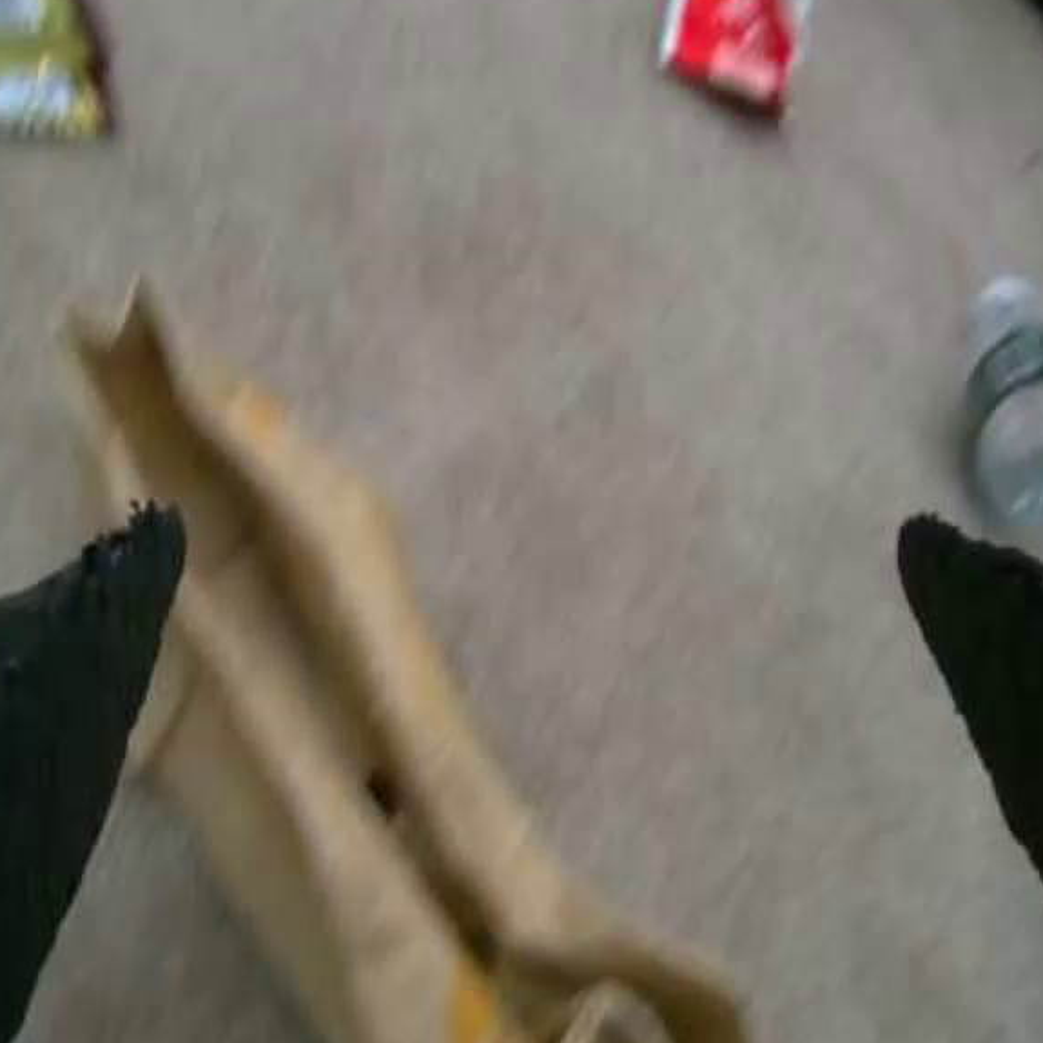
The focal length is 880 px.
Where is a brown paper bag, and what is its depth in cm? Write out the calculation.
Location: (365, 704)
Edge pixels: (204, 852), (451, 673)
Apparent size = sqrt((451 - 204)^2 + (852 - 673)^2) = 305 px
Actual size ≈ 7.1 cm
Depth = focal length * actual size / apparent size = 880 * 7.1 / 305 = 20.5 cm
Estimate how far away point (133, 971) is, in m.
0.201
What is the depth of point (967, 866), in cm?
35.1
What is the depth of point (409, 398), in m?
0.315
